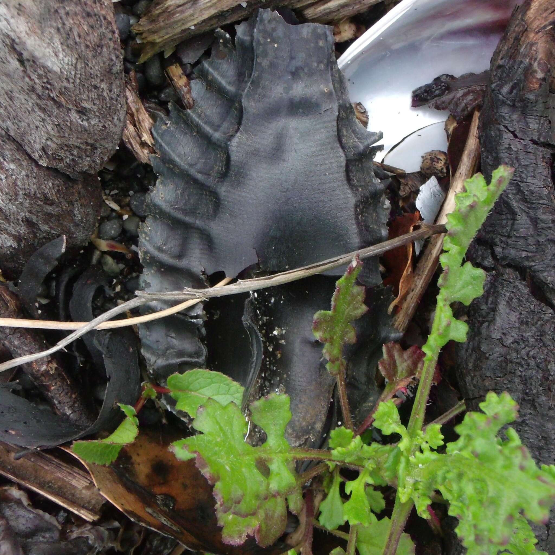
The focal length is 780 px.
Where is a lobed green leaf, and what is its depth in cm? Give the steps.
Position in the image: (246, 468)
Edge pixels: (228, 402), (267, 544)
Size in the image = √((267 - 228)² + (544 - 402)²) = 147 px
Real size ≈ 3.2 cm
Distance = focal length × real size / size in the image = 780 × 3.2 / 147 = 17.0 cm
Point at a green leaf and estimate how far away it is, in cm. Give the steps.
Position in the image: (454, 257)
Edge pixels: (435, 359), (500, 166)
Size in the image = √((500 - 435)² + (359 - 166)²) = 204 px
Real size ≈ 4.6 cm
Distance = focal length × real size / size in the image = 780 × 4.6 / 204 = 17.6 cm
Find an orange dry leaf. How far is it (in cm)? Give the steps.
Position in the image: (400, 258)
Edge pixels: (390, 312), (405, 213)
Size in the image = √((405 - 390)² + (312 - 213)²) = 100 px
Real size ≈ 2.8 cm
Distance = focal length × real size / size in the image = 780 × 2.8 / 100 = 21.8 cm
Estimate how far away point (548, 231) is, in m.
0.189
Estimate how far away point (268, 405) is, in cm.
17.7
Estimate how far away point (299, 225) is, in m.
0.194
